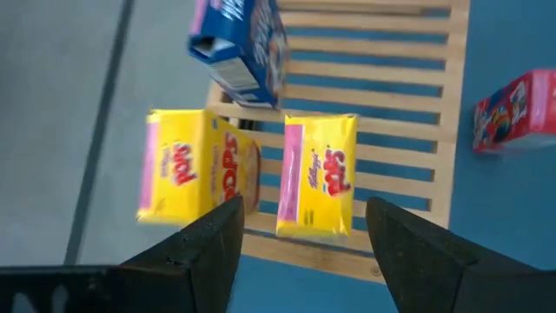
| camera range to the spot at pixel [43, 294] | 0.036 m |
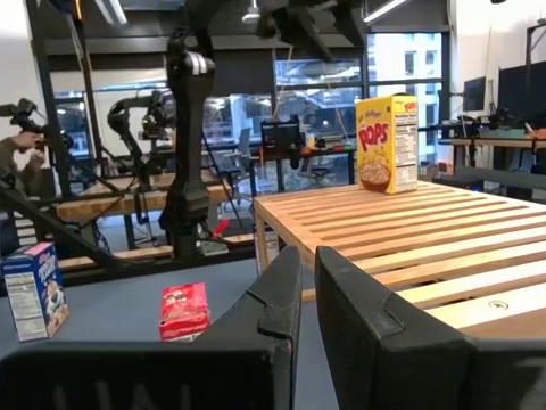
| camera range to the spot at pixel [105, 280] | 0.783 m |
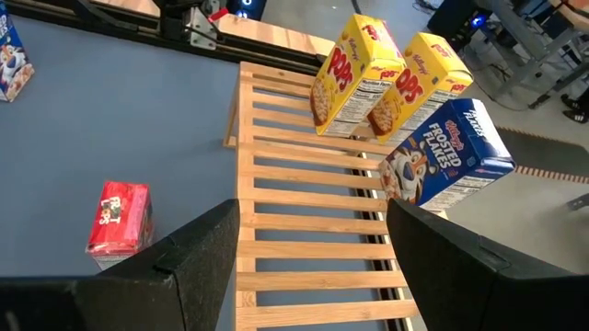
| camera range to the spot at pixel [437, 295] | 0.078 m |
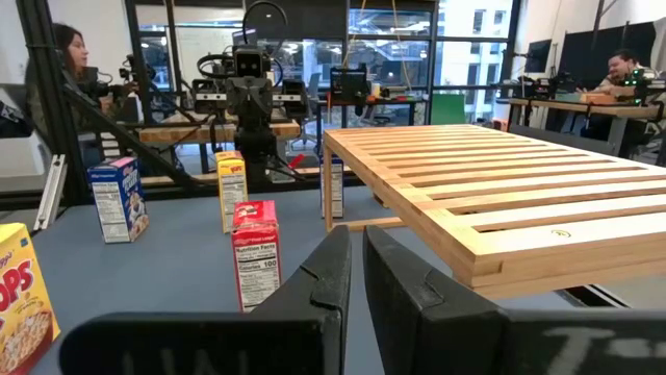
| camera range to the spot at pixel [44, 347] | 0.327 m |
